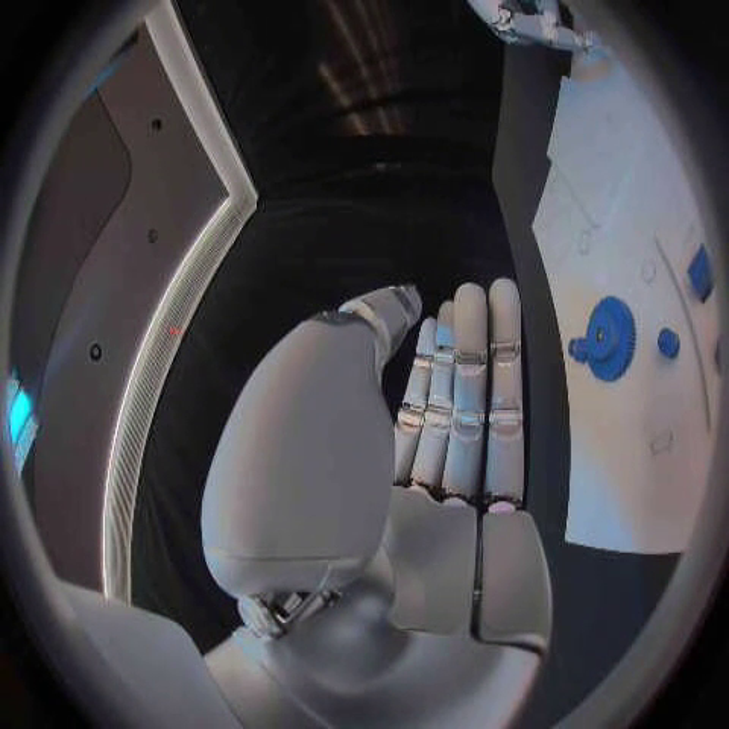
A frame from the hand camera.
distance the spot at pixel (213,237) and the spot at pixel (243,198)
(in meters)
Answer: 0.41m
Depth reading at the spot at pixel (243,198)? (in meters)
Answer: 1.37m
What's the distance from my viewpoint to the spot at pixel (196,261)? (in meters)
Answer: 1.13m
How far off is the spot at pixel (217,227) from whoever took this picture? (in meters)
Answer: 1.24m
camera to the spot at pixel (213,237) distance pls
(in meters)
Answer: 1.21m
Depth estimate for the spot at pixel (204,271), please. (in meters)
Answer: 1.16m
